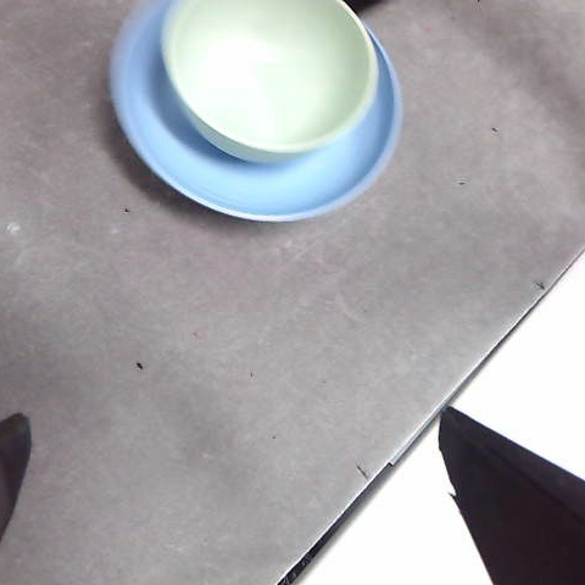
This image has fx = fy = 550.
1. What's the lateral misalignment of the blue plate @ (228, 183) relative to the jaws?
left 0.8 cm
2. Looking down the gripper's axis, how far ahead of the tips is the blue plate @ (228, 183)?
33.0 cm
